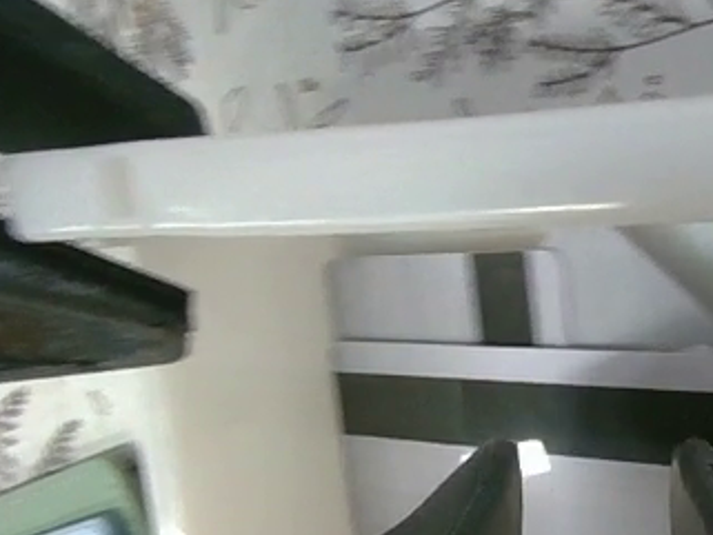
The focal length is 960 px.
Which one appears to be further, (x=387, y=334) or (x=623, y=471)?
(x=387, y=334)

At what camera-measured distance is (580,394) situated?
6.43 inches

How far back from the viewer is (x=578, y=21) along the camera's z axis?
6.40 inches

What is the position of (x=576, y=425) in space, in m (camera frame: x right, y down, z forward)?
(0.038, 0.028, 0.164)

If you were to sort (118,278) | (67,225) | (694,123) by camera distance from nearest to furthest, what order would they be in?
(694,123)
(67,225)
(118,278)

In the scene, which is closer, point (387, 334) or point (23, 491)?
point (387, 334)

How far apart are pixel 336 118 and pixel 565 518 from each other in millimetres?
88

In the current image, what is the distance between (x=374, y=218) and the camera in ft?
0.31

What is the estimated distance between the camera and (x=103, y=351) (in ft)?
0.50

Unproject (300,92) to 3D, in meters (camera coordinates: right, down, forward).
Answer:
(-0.010, -0.034, 0.199)

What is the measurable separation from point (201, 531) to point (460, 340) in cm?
6.4

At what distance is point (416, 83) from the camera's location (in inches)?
7.20

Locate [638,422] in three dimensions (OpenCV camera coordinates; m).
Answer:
(0.047, 0.026, 0.157)

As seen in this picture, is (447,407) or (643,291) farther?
(447,407)

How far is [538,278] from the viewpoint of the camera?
0.548 feet

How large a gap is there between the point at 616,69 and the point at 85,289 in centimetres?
8.8

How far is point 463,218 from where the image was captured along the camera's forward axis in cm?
9.0

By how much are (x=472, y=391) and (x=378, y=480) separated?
3.1 cm

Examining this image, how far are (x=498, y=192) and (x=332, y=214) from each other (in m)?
0.02

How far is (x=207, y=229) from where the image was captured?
10.8cm

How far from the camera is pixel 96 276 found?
14.1 centimetres

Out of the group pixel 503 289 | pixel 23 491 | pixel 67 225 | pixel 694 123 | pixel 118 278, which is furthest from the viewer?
pixel 23 491

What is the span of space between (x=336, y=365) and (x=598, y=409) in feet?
0.19
